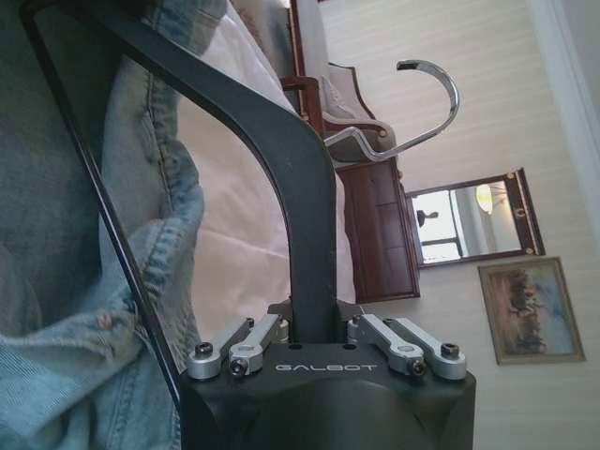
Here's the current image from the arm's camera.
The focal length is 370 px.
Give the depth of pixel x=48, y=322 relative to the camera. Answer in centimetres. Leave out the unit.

23.9

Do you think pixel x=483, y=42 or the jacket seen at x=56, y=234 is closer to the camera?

jacket seen at x=56, y=234

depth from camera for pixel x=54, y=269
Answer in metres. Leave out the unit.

0.249

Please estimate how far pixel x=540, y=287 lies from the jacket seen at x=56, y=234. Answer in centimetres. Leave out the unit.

348.9

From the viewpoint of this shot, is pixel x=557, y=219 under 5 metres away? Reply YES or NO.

YES

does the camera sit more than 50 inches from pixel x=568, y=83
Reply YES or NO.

YES

